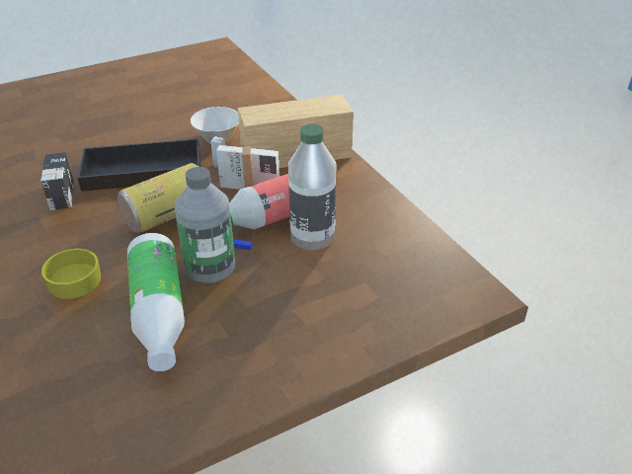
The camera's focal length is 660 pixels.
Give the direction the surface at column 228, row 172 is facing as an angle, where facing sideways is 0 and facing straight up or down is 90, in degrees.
~0 deg

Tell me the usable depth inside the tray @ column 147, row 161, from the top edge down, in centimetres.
~2.3 cm

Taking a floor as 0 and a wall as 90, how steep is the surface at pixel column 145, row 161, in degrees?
~0 deg

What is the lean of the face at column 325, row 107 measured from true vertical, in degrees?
~90 deg

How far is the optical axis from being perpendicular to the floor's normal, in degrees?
~39 deg

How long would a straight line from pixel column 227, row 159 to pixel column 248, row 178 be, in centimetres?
~5.2 cm

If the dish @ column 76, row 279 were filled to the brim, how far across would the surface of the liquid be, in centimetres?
~6.5 cm

